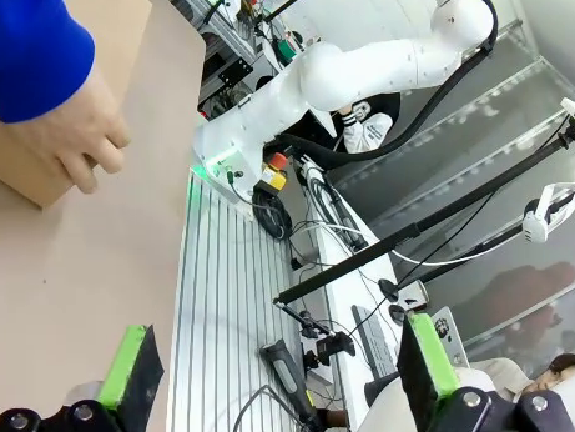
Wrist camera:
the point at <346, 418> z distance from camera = 84.9 cm
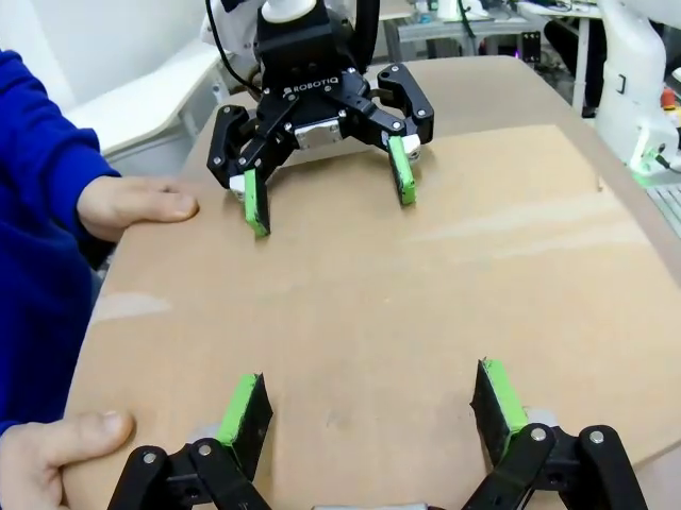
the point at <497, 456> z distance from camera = 10.2 cm
